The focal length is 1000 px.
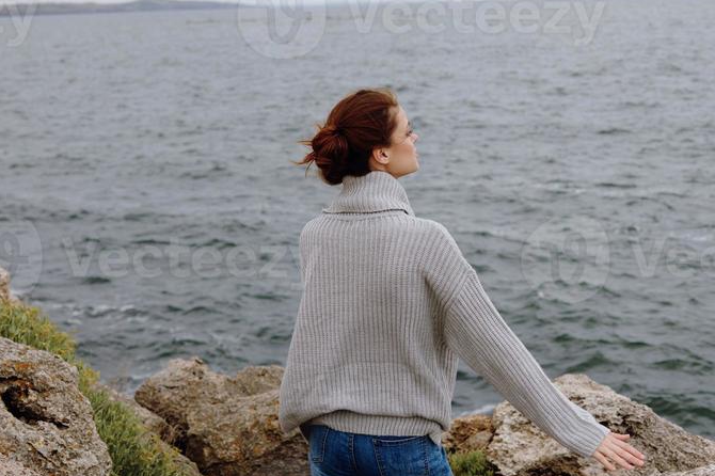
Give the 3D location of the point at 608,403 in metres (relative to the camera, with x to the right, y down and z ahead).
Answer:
(2.33, 1.54, 9.16)

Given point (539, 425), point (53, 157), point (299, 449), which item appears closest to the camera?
point (539, 425)

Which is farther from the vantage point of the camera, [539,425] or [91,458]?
[91,458]

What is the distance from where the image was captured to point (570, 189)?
1371 inches

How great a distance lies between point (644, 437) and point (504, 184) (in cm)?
2775

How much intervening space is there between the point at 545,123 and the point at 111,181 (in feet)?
80.4

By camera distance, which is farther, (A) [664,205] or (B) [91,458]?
(A) [664,205]

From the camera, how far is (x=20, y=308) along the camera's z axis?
28.9 ft

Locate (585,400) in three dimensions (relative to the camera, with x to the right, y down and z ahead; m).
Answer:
(2.15, 1.54, 9.32)

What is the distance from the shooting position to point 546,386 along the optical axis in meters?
4.52

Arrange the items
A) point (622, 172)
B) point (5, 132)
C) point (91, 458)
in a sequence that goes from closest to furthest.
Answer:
point (91, 458)
point (622, 172)
point (5, 132)

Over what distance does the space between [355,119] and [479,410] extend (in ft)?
42.3

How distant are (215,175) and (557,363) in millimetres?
22802

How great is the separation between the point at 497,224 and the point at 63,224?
13.3m

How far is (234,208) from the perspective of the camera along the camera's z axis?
3294cm

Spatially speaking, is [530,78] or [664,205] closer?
[664,205]

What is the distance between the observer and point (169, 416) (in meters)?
11.7

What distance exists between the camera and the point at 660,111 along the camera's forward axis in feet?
182

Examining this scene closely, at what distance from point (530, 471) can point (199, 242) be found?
20655 millimetres

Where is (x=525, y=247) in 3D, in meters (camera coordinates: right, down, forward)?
(4.59, 0.26, 27.24)

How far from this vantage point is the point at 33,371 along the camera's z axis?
638 cm

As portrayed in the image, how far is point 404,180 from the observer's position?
35417mm

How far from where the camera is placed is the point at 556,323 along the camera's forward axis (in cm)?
2111
